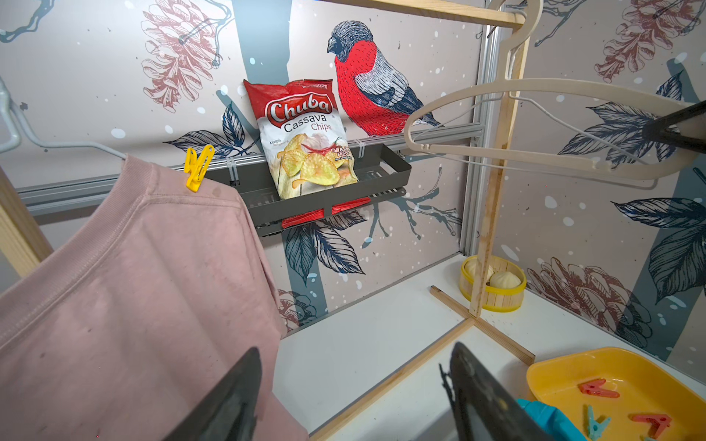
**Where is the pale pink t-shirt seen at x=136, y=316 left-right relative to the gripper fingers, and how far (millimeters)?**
Left by 168 millimeters.

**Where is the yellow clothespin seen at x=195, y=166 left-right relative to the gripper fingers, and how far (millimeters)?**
Left by 170 millimeters.

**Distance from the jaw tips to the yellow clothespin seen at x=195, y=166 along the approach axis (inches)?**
8.0 inches.

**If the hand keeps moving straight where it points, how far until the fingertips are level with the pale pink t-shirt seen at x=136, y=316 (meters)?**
0.077 meters.

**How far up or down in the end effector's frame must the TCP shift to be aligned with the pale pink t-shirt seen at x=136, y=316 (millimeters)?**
Down by 65 millimeters.

